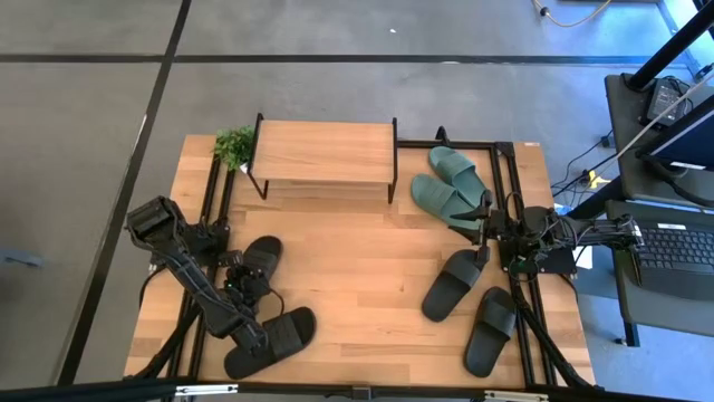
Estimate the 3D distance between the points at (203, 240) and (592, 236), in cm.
96.8
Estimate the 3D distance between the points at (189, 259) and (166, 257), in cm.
3.9
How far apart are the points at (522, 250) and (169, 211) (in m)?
0.839
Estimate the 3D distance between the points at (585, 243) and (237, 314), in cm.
87.3
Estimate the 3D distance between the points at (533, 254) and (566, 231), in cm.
10.4
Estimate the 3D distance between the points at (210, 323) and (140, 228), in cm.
22.6
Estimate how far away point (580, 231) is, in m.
0.849
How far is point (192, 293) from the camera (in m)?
0.679
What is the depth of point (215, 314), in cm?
70.4
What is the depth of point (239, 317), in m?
0.722
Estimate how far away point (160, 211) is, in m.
0.665
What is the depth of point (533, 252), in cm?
91.2
